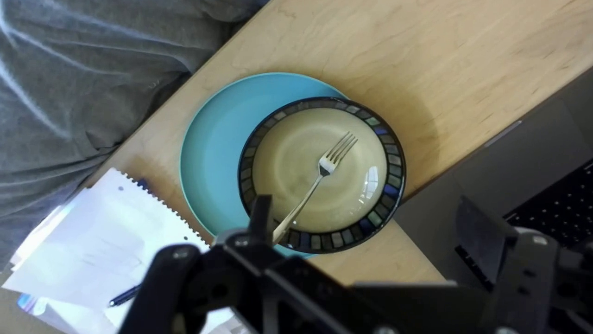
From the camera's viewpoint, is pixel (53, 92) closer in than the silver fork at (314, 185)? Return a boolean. true
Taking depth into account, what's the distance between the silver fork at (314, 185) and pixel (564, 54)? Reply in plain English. Roughly 34.3 centimeters in a straight line.
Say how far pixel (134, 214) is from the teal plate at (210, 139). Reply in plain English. approx 14.4 centimeters
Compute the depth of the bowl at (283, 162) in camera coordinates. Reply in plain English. That's 43.9 centimeters.
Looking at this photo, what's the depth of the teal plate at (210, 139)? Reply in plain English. It's 43.6 centimeters away.
